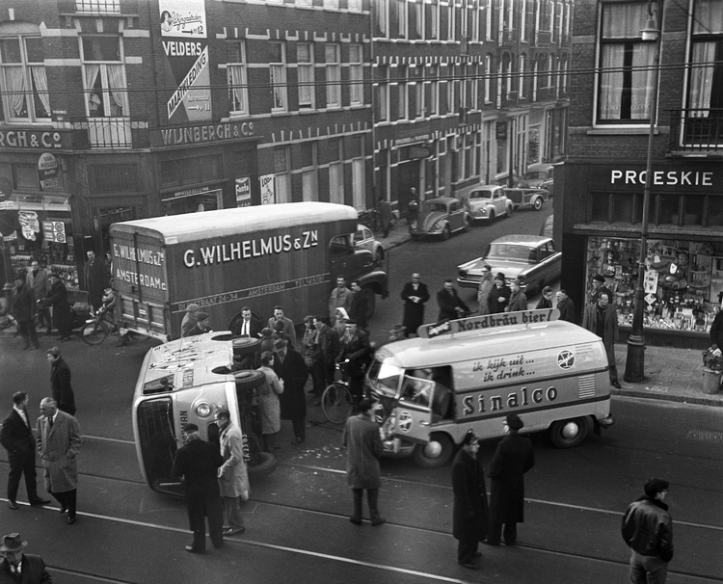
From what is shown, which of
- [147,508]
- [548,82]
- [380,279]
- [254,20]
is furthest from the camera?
[548,82]

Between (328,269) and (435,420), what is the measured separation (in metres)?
8.47

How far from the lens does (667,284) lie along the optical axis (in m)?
18.5

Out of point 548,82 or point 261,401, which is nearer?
point 261,401

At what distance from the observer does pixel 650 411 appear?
14781 mm

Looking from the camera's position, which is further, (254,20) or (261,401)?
(254,20)

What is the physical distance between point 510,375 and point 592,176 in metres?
7.80

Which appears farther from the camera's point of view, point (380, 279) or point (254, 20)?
point (254, 20)

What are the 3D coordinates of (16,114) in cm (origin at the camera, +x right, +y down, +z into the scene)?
(-999, -516, 2438)

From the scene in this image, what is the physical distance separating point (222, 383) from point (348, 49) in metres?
23.6

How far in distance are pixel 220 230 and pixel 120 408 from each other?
4366 mm

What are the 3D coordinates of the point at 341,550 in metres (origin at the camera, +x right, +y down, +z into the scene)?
(-0.23, 2.98, 9.67)

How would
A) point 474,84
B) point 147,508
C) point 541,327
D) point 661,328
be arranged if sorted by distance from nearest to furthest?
point 147,508, point 541,327, point 661,328, point 474,84

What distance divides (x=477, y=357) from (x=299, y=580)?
14.7 feet

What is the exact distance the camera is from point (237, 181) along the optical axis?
27906mm

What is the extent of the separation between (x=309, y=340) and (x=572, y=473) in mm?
5427

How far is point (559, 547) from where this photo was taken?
31.7 ft

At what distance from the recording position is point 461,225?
34.7m

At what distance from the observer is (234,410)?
34.9 feet

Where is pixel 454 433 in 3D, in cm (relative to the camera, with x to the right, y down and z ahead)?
(133, 202, 1204)

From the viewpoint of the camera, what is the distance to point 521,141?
158 ft

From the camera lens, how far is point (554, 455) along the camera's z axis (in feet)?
41.0

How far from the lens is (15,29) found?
2377 cm
